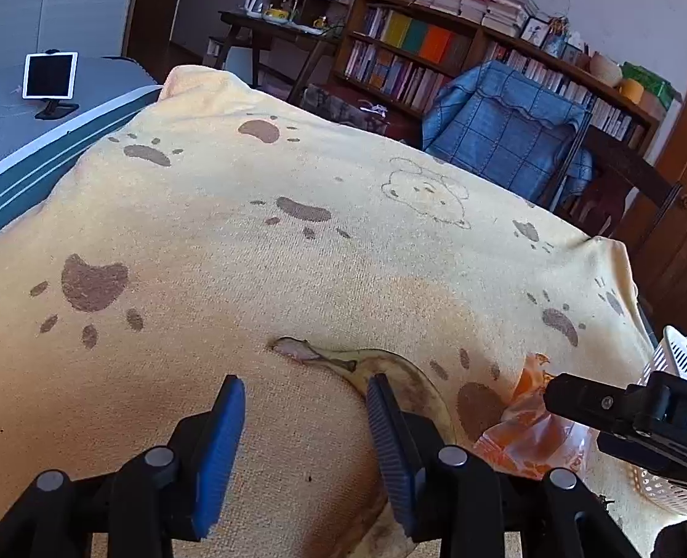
For the yellow paw-print blanket at pixel (x=248, y=251) and point (x=355, y=360), whose distance to the camera is larger? Tell me briefly. -> Farther: the yellow paw-print blanket at pixel (x=248, y=251)
Please verify whether the lens is less than 54 cm from point (x=481, y=24). Write 1 for yes and 0 for no. -> 0
whats closer to the camera point (x=32, y=191) or point (x=453, y=90)
Answer in a sentence. -> Point (x=32, y=191) is closer to the camera.
distance from camera to point (x=580, y=200)? Answer in a sentence. -> It's 107.4 cm away.
Give the depth of point (x=531, y=99) relative to the camera. Tell me briefly. -> About 108.4 cm.
From the camera, how far is point (x=508, y=61)? Answer in a sentence. -> It's 128.5 cm away.
How far would I have to move to get from point (x=32, y=191) to the yellow paw-print blanket at pixel (x=248, y=251) in a straight line? Tell me briefly. -> About 18.8 cm.
Estimate the distance that separates point (x=508, y=61) and point (x=580, y=200). Tell me briefly. -> 67.7 cm or so.
